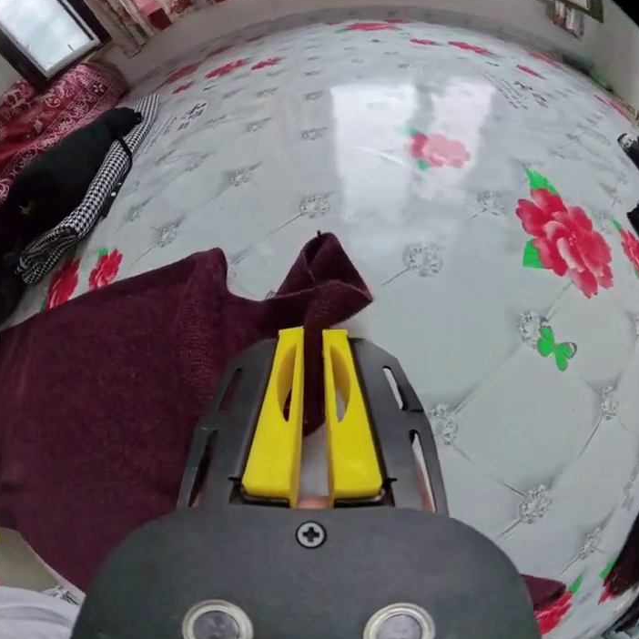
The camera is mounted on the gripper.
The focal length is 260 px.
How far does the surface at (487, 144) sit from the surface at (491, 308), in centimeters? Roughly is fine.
Roughly 26 centimeters.
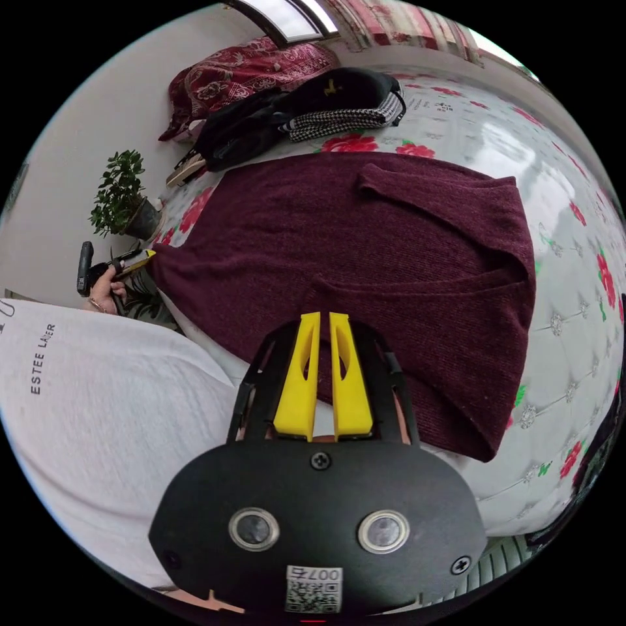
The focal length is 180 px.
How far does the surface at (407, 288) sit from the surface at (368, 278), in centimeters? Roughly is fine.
Roughly 5 centimeters.
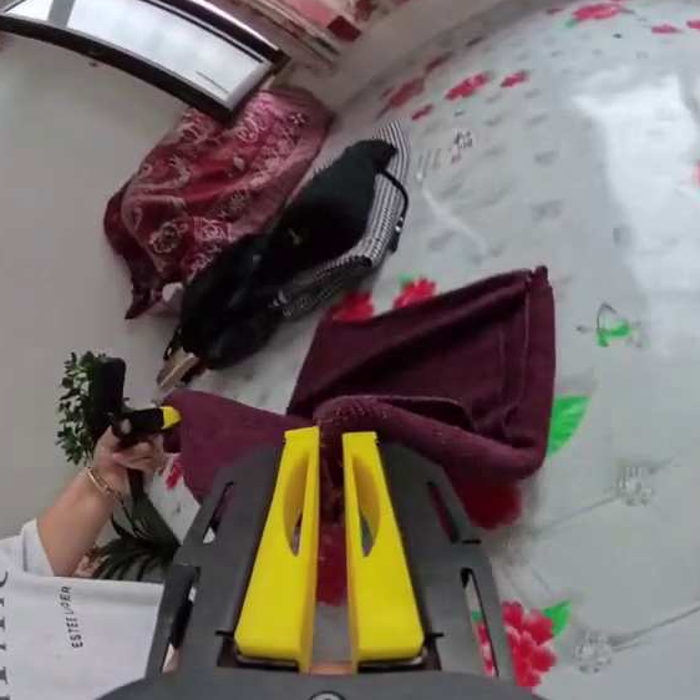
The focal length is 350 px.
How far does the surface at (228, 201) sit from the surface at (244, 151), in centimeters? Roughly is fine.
Roughly 30 centimeters.
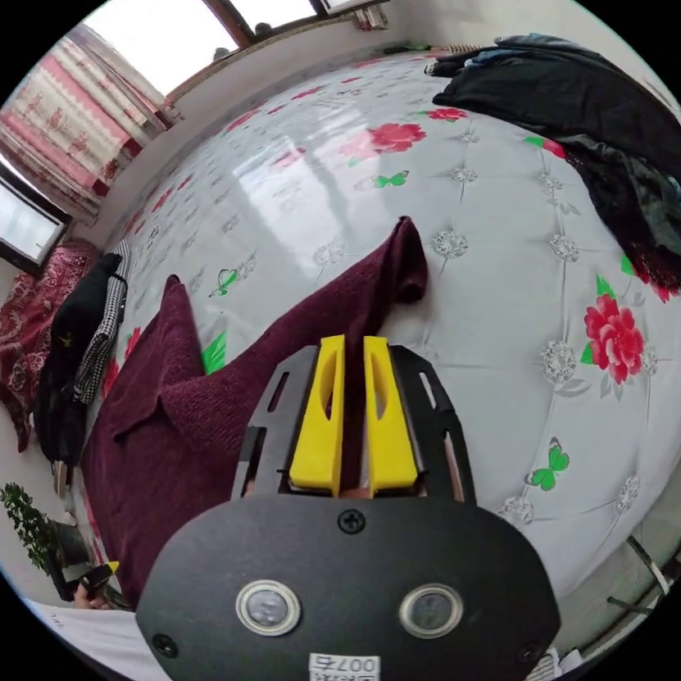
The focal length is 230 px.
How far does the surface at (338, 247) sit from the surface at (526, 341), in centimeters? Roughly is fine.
Roughly 20 centimeters.
